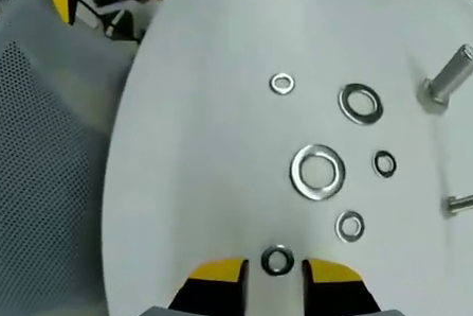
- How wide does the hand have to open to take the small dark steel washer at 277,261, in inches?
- 0.8 in
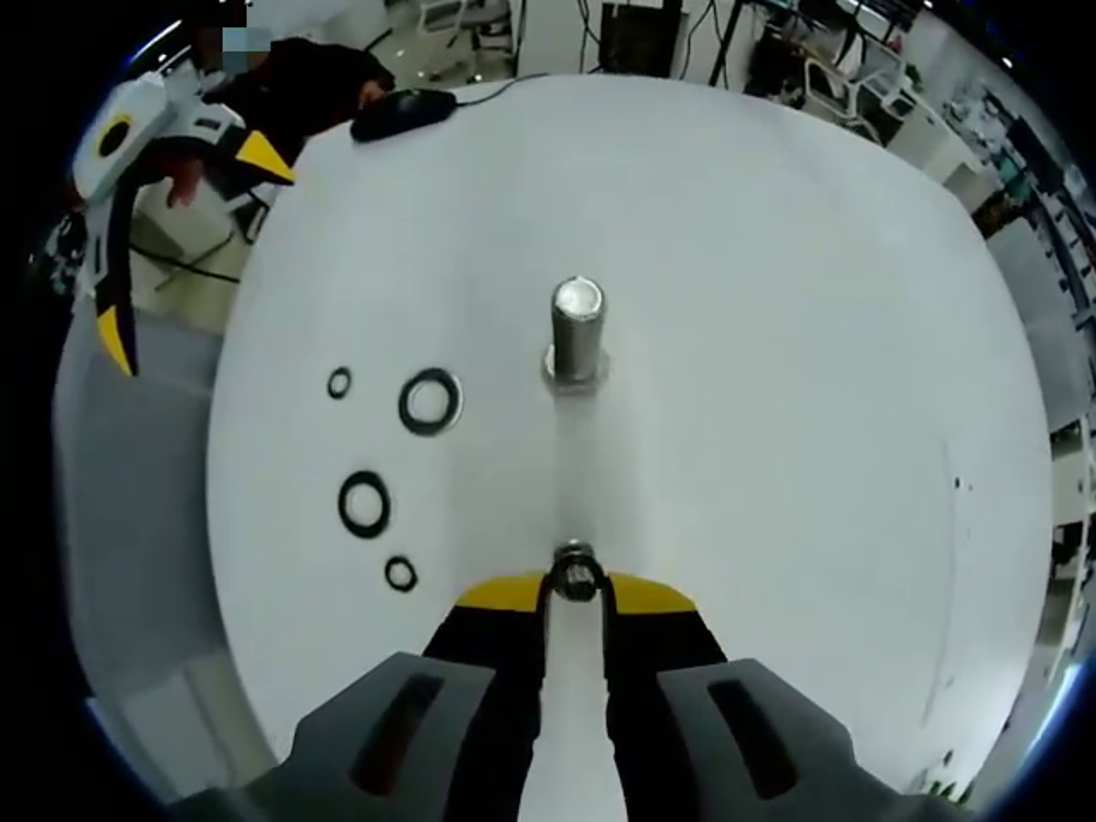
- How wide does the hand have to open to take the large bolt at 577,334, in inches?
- 0.7 in
